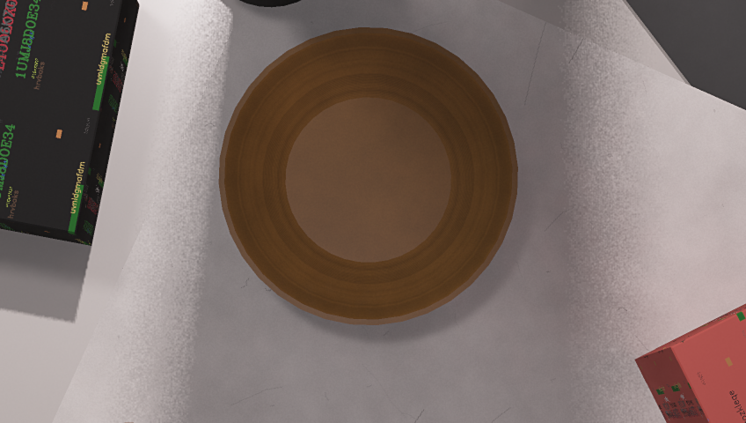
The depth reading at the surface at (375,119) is 4.3 feet.
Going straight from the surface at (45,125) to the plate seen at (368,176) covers 0.6 feet.
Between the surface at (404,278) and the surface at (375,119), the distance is 0.3 feet.
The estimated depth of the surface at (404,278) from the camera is 4.2 feet.
